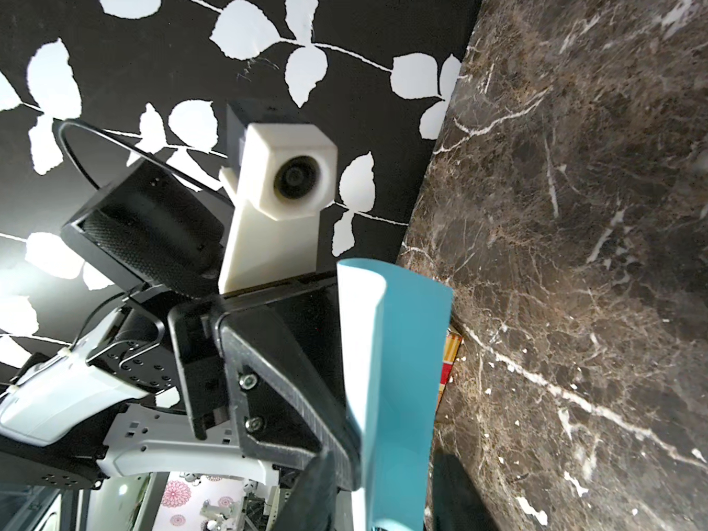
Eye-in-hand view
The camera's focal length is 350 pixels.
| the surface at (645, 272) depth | 20.1cm |
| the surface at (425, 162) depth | 67.7cm |
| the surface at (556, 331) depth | 25.8cm |
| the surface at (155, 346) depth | 23.8cm |
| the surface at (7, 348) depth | 71.5cm |
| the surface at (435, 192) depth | 56.4cm |
